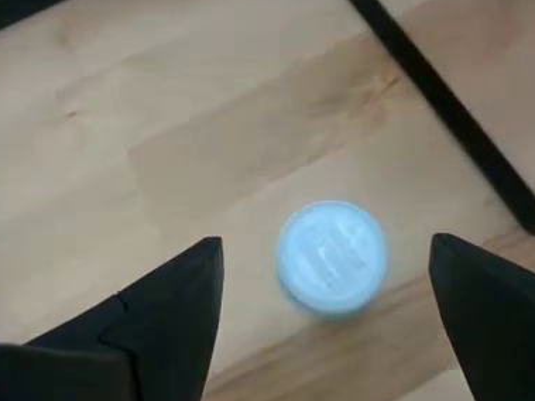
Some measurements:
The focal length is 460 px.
The breadth of the white cap is about 0.026m.
